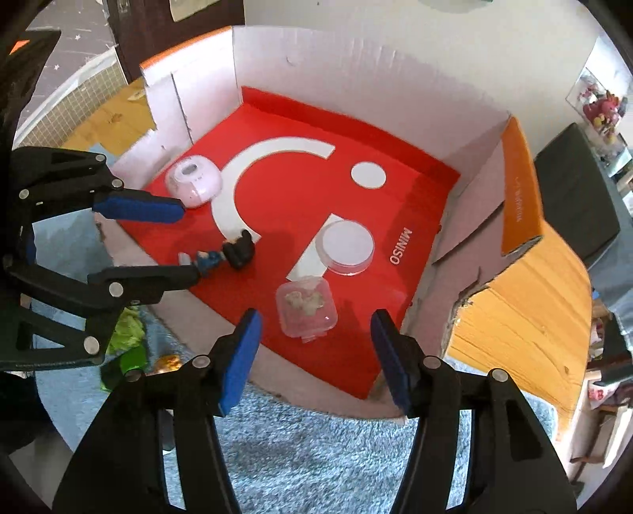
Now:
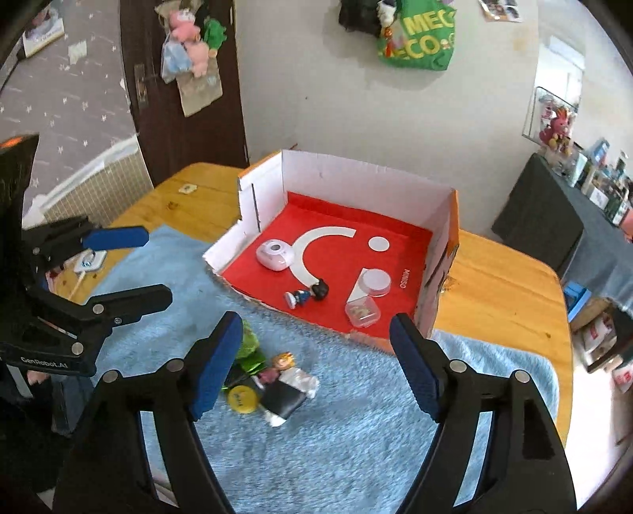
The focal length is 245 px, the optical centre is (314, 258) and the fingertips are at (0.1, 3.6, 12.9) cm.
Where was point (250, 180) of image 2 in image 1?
[168, 69]
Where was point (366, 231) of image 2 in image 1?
[352, 151]
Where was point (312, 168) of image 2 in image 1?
[278, 52]
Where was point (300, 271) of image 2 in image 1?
[225, 211]
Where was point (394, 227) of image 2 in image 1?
[399, 154]
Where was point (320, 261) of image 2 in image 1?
[262, 195]
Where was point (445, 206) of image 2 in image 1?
[491, 139]
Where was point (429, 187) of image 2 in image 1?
[469, 101]
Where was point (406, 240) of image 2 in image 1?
[415, 178]
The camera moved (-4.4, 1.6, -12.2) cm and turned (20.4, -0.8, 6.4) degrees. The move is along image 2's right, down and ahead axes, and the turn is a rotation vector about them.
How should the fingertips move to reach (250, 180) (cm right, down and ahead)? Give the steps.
Same point in image 1: (168, 69)
Lens distortion: too large to triangulate
Estimated depth ≈ 29.7 cm
Right of the camera ≈ -8.3 cm
Down from the camera ≈ -10.1 cm
Offset = (right, down, depth) - fingertips = (-8.3, -10.1, 29.7) - (0.1, 3.6, 12.9) = (-8.4, -13.7, 16.8) cm
Between the fingers? no
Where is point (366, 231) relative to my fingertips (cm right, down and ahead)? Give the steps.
Same point in image 1: (352, 151)
Lens distortion: small
Without the rotation = (352, 151) rotated by (-20.4, 0.8, -6.4) degrees = (346, 241)
Disparity in x = 346 - 366 = -20 px
Pixels from centre = 346 - 314 = 32 px
Depth = (focal length * move right - pixels from centre * move ahead) / disparity = (245 * (-4.4) - 32 * (-12.2)) / (-20) = (-1078 - (-390.4)) / (-20) = -687.6 / (-20) = 34.4 cm
Right of the camera = (x - centre x) * depth / focal length = (366 - 314) * 34.4 / 245 = 7.3 cm
Down from the camera = (y - centre y) * depth / focal length = (231 - 258) * 34.4 / 245 = -3.8 cm
Offset = (right, down, depth) - fingertips = (7.3, -3.8, 34.4) - (0.1, 3.6, 12.9) = (7.2, -7.4, 21.5) cm
Between the fingers? no
